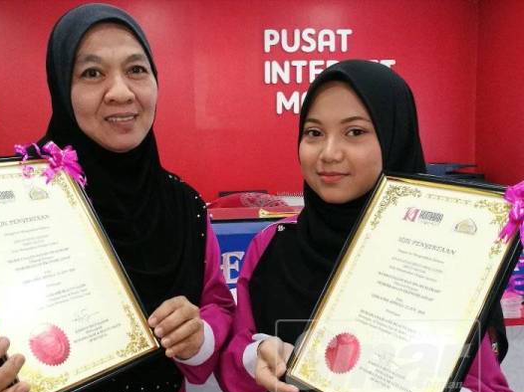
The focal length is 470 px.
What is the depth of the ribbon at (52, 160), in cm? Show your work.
Opposite edges: (15, 146), (85, 184)
Real span: about 11.5 cm
Span in pixels = sqrt((85 - 15)^2 + (184 - 146)^2) = 80 px
Distance = focal length * real span / span in pixels = 470 * 11.5 / 80 = 67.6 cm
